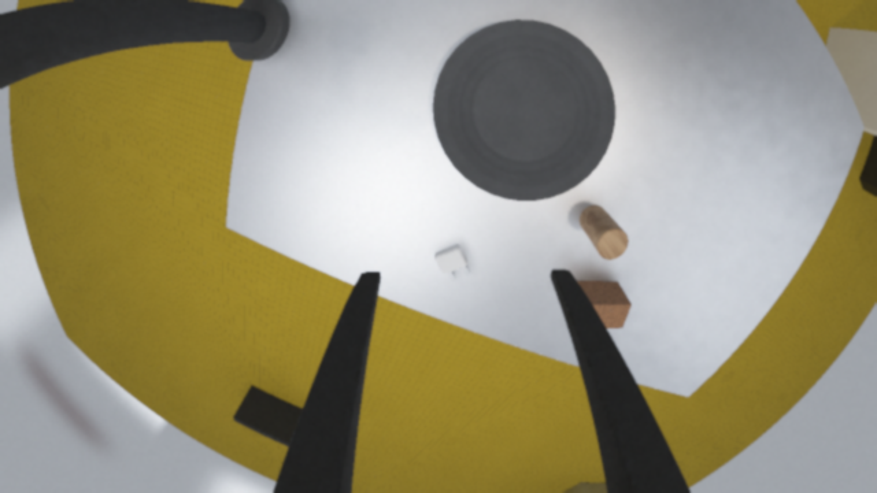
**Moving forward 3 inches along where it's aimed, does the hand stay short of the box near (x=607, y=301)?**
Yep.

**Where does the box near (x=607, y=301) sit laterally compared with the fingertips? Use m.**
Right: 0.217 meters.

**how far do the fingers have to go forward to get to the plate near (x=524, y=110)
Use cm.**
Approximately 28.1 centimeters.

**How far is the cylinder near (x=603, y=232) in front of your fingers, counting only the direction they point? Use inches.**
Approximately 7.4 inches.

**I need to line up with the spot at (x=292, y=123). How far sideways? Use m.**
Left: 0.198 meters.

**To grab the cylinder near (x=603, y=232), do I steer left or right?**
Right.

